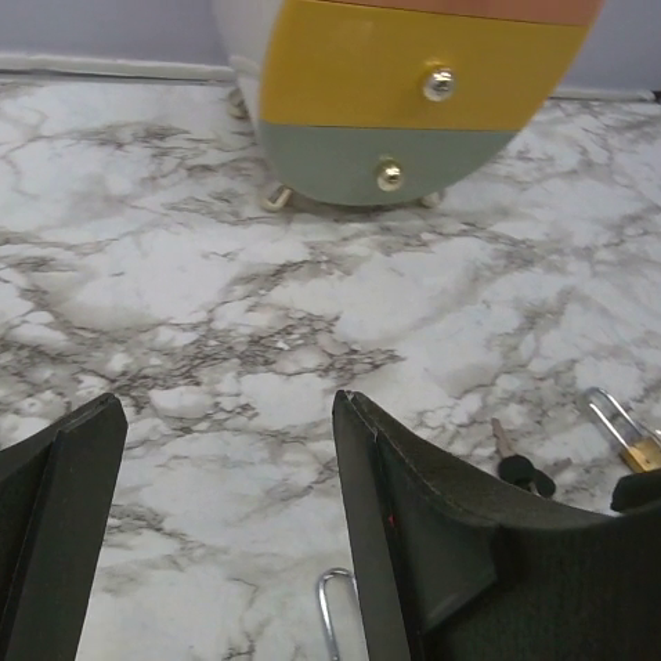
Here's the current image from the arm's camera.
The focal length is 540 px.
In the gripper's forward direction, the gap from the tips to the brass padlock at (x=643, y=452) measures 9.6 cm.
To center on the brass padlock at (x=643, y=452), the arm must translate right.
